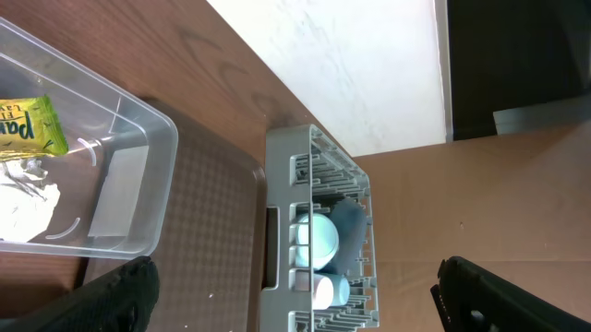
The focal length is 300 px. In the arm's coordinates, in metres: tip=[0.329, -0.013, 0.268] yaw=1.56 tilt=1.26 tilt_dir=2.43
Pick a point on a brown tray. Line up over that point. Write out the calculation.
Brown tray: at (206, 256)
Where the gripper would land: left of the image
Offset right in the image ~ 0.260 m
Offset up in the image ~ 0.028 m
Image right, in the arm's axes = (cos(yaw), sin(yaw)) = (cos(1.56), sin(1.56)) = (0.011, 1.000)
Image up, in the arm's axes = (-sin(yaw), cos(yaw)) = (-1.000, 0.011)
Move = offset right * image right + offset up * image up = 0.260 * (0.011, 1.000) + 0.028 * (-1.000, 0.011) = (-0.025, 0.260) m
Target = tip + move = (0.329, -0.013) + (-0.025, 0.260) = (0.304, 0.247) m
Distance to move = sqrt((-0.025)**2 + 0.260**2) = 0.261 m
Lined up to begin with (within 0.02 m)? 0.261 >= 0.02, so no
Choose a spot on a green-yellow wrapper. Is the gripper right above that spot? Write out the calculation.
Green-yellow wrapper: at (31, 134)
Where the gripper would land: left of the image
Offset right in the image ~ 0.003 m
Offset up in the image ~ 0.099 m
Image right, in the arm's axes = (cos(yaw), sin(yaw)) = (cos(1.56), sin(1.56)) = (0.011, 1.000)
Image up, in the arm's axes = (-sin(yaw), cos(yaw)) = (-1.000, 0.011)
Move = offset right * image right + offset up * image up = 0.003 * (0.011, 1.000) + 0.099 * (-1.000, 0.011) = (-0.099, 0.004) m
Target = tip + move = (0.329, -0.013) + (-0.099, 0.004) = (0.230, -0.009) m
Distance to move = sqrt((-0.099)**2 + 0.004**2) = 0.099 m
Lined up (within 0.02 m)? 0.099 >= 0.02, so no
